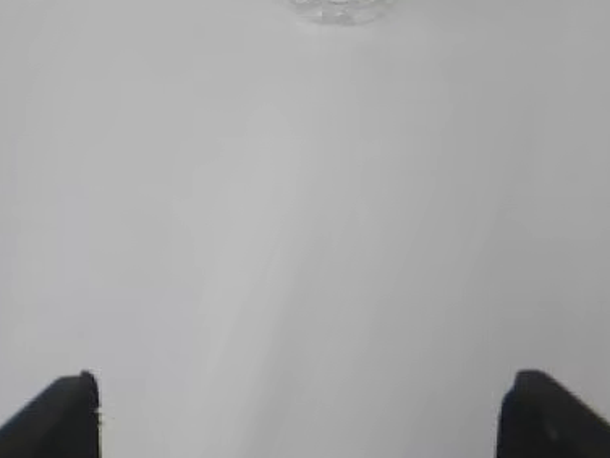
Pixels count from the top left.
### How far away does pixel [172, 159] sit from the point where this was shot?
It's about 357 mm away.

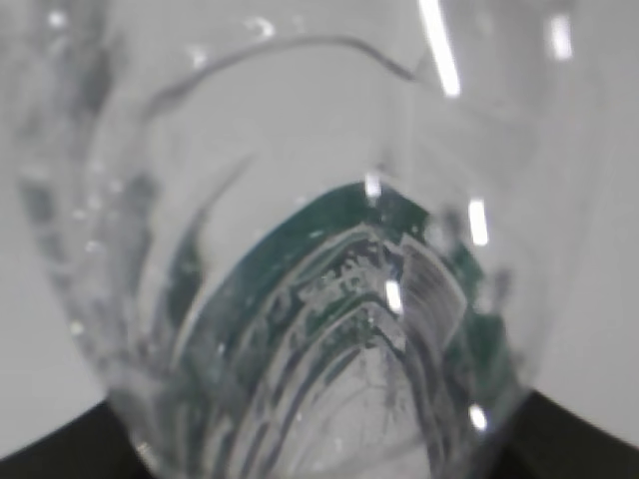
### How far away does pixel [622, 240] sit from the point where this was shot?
It's about 329 mm away.

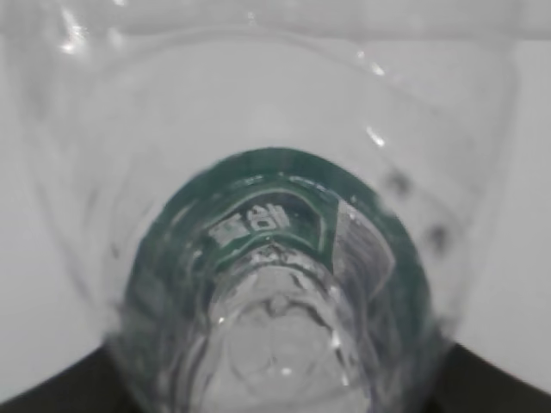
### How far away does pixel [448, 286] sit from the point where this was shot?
It's about 254 mm away.

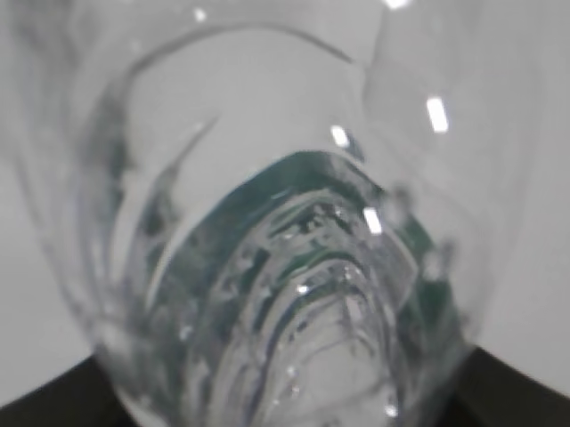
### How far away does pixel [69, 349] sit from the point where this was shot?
It's about 302 mm away.

